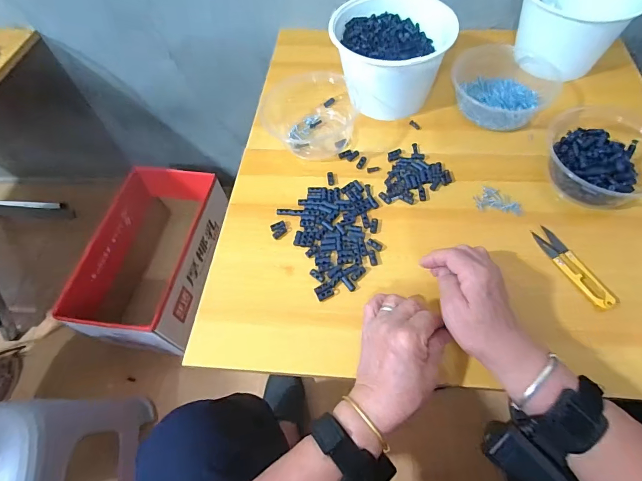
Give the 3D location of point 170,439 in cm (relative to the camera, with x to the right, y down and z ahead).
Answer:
(-14.9, 19.8, 40.4)

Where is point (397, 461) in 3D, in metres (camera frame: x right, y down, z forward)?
(0.144, 0.405, 0.721)

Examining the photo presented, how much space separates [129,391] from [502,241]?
0.815 m

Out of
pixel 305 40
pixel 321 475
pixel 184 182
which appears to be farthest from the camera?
pixel 184 182

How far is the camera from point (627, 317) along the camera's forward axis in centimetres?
36.0

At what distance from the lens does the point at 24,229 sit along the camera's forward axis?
1192 millimetres

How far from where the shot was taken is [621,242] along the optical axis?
15.50 inches

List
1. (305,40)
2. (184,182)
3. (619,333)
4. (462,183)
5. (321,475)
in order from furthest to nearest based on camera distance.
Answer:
(184,182) > (305,40) > (462,183) > (619,333) > (321,475)

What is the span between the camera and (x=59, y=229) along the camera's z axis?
1.116 m

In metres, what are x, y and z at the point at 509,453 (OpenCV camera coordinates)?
(0.147, 0.164, 0.297)

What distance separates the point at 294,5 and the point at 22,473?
2.608ft

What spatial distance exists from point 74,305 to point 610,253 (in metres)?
0.898

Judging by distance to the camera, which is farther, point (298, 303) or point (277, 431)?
point (277, 431)

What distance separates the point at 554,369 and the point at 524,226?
0.181 metres

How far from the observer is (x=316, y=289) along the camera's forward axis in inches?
16.15

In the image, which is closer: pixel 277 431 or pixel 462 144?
pixel 462 144

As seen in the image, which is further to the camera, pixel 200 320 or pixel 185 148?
pixel 185 148

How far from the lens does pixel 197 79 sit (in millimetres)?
779

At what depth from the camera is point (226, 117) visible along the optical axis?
0.853 m

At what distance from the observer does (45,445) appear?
0.569m

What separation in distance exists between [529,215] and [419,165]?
14.4 centimetres

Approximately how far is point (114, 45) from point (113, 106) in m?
0.184

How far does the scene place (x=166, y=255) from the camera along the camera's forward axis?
100.5 cm
